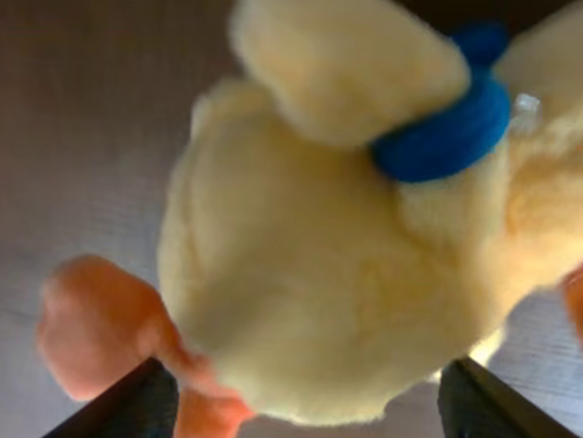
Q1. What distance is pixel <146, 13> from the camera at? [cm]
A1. 12.6 centimeters

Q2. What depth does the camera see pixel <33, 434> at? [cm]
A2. 21.3 centimeters

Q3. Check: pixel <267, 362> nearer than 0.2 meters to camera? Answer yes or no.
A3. yes

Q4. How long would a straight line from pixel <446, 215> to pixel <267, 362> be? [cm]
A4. 4.2 centimeters

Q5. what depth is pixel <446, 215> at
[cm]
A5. 7.8 centimeters

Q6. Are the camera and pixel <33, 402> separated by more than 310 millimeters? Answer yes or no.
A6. no

